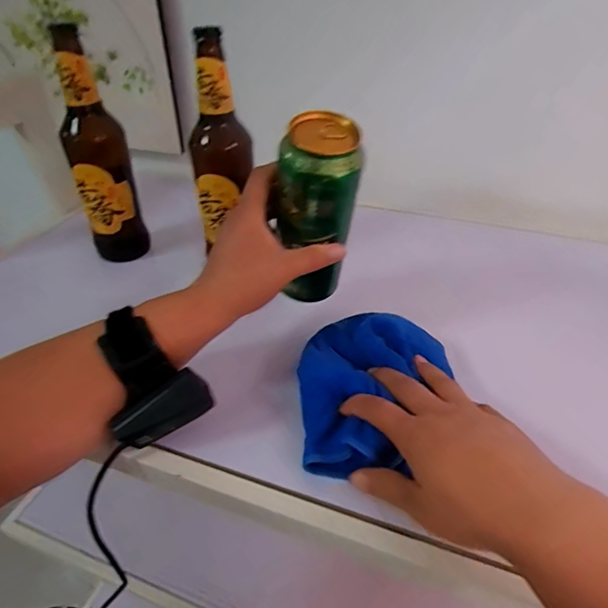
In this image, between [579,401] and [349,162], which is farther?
[579,401]

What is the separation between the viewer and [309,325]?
1.472 ft

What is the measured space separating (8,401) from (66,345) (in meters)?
0.052

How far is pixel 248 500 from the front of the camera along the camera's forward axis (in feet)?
1.040

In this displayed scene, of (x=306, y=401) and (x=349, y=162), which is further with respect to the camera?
(x=306, y=401)

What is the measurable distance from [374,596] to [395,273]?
0.491 m

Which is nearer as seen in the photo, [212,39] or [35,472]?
[35,472]

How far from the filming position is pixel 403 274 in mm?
549

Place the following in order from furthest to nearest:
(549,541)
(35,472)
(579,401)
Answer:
(579,401), (35,472), (549,541)

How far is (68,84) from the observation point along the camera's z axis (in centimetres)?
47.1

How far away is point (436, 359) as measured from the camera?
38.8cm

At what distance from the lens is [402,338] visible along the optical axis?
0.373 metres

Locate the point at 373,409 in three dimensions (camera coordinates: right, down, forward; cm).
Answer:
(5.0, 7.5, 32.0)

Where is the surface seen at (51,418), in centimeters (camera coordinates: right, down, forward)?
(-17.4, 7.9, 31.0)

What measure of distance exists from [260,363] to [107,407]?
14.5cm

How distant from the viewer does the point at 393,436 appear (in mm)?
298

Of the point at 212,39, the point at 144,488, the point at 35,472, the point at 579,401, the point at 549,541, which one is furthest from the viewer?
the point at 144,488

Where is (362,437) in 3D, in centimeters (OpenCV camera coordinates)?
(4.2, 9.5, 32.0)

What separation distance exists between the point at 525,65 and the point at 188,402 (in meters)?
0.527

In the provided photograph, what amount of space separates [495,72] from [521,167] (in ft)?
0.487

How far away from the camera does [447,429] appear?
0.919 feet

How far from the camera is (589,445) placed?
1.570 ft

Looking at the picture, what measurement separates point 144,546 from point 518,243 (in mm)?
676
